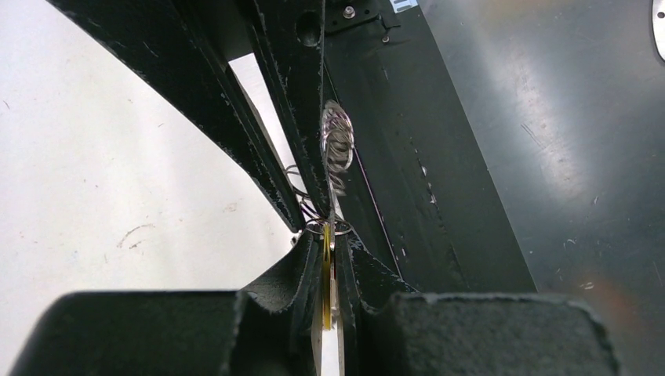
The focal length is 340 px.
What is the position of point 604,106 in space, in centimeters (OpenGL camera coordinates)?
(29.5, 9.4, -37.1)

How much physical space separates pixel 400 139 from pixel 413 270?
143mm

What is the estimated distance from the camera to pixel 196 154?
0.389 m

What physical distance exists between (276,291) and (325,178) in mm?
62

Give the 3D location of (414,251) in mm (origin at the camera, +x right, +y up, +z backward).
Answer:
(82, -64, -362)

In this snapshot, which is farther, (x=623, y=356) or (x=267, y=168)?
(x=623, y=356)

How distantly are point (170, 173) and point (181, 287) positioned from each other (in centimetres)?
12.9

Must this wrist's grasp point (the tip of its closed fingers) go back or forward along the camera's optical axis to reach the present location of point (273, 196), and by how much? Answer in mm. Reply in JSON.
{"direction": "back", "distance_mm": 19}

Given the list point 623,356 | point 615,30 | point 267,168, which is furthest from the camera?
point 615,30

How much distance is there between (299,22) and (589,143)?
1.296 ft

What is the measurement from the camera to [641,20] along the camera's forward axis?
38.2cm

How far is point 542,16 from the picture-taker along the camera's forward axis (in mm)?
389

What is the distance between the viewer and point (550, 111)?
37.3 centimetres

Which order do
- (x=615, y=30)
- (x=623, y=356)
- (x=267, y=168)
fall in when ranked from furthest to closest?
(x=615, y=30), (x=623, y=356), (x=267, y=168)

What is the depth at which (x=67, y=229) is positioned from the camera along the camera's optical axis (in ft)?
1.262

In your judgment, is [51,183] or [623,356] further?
[51,183]

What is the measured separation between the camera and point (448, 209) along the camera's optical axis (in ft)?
1.197

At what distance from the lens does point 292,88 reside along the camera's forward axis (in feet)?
0.339

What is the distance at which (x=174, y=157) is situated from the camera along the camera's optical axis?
1.278 feet

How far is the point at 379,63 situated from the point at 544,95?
0.614 ft

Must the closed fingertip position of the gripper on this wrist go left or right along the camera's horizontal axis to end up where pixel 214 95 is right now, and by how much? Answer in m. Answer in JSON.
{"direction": "left", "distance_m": 0.034}

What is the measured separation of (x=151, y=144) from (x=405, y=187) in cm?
29.5

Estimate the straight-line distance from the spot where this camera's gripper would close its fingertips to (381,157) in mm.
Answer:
242

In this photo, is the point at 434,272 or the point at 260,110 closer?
the point at 434,272

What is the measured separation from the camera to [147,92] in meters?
0.402

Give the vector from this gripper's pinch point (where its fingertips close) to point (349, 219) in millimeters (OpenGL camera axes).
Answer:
(15, -13, -223)

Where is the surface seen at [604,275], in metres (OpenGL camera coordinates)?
(0.276, -0.087, -0.347)
